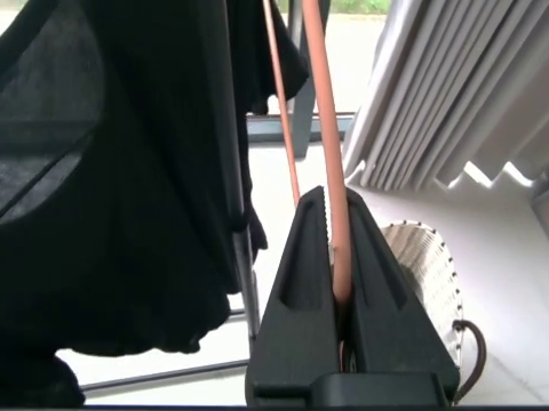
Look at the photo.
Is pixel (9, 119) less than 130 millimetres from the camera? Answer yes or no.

No

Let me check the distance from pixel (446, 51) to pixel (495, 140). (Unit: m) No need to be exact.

0.56 metres

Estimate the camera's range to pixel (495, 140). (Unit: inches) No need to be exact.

49 inches

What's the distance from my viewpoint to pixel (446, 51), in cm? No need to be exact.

86 centimetres

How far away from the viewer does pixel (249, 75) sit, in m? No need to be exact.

0.36 metres

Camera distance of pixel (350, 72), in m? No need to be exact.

1.25 metres

